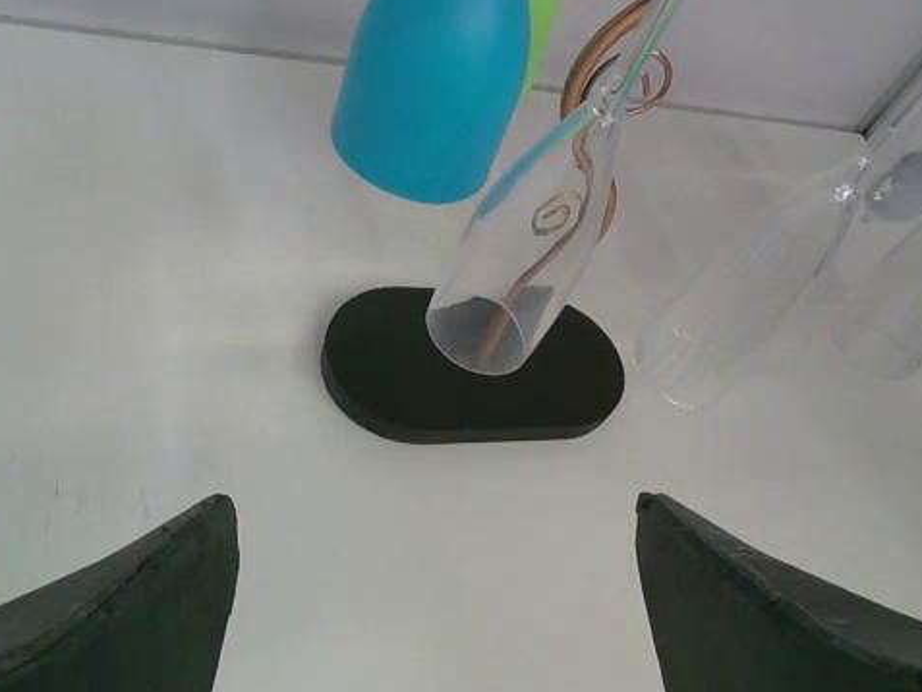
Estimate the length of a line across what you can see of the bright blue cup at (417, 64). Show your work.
True span ≈ 7.5 cm
Edge pixels: (352, 46), (520, 92)
Span in the image = √((520 - 352)² + (92 - 46)²) = 174 px
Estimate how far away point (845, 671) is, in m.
0.07
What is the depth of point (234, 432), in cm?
45.2
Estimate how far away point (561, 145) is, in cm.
28.3
